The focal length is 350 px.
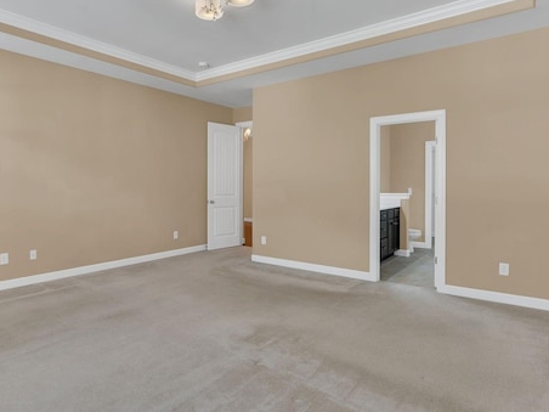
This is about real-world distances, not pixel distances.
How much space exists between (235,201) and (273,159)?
1.77 meters

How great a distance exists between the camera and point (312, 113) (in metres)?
5.12

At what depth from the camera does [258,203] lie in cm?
577

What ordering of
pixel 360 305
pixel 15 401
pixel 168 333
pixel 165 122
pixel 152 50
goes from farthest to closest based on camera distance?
pixel 165 122 → pixel 152 50 → pixel 360 305 → pixel 168 333 → pixel 15 401

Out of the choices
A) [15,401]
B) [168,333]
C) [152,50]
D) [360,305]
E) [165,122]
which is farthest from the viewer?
[165,122]

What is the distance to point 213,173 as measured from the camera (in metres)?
6.61

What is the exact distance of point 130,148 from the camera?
5.31 meters

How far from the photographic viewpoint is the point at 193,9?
3.37 meters

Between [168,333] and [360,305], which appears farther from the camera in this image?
[360,305]

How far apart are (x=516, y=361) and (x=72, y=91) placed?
18.1ft

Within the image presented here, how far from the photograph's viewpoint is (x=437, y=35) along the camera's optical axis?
367 centimetres

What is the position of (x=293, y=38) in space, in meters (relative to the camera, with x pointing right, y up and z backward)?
(0.22, 2.00, -4.11)

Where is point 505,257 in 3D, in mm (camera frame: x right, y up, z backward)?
(2390, -519, -3818)

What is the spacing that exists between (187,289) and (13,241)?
7.10 feet

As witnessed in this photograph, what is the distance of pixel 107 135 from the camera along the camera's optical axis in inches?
197

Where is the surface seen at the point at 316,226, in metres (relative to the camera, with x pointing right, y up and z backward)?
(0.59, -0.29, -5.17)

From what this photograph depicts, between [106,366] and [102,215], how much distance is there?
3.06 m

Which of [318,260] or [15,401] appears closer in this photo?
[15,401]

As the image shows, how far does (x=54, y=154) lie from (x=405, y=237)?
558 centimetres

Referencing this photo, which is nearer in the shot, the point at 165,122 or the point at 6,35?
the point at 6,35

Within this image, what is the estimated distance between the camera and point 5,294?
388cm

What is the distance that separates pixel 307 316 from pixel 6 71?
4.38 meters

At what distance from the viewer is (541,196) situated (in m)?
3.62
